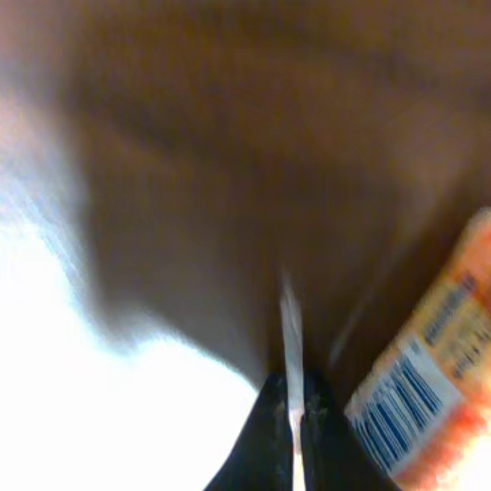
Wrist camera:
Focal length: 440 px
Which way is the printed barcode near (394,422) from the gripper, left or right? right
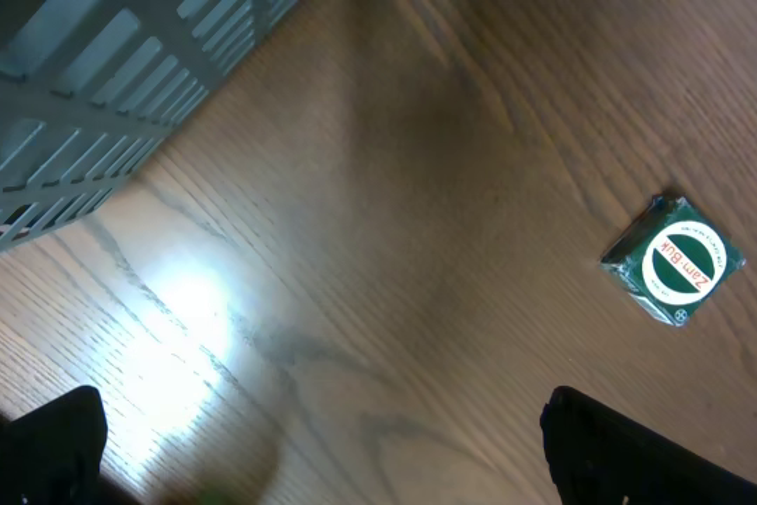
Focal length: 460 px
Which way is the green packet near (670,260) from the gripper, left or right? right
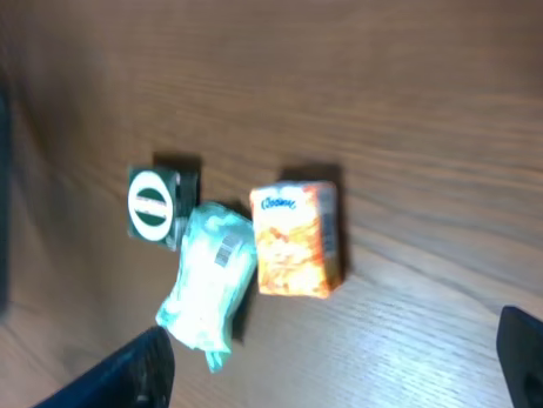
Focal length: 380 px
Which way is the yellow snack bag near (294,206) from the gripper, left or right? left
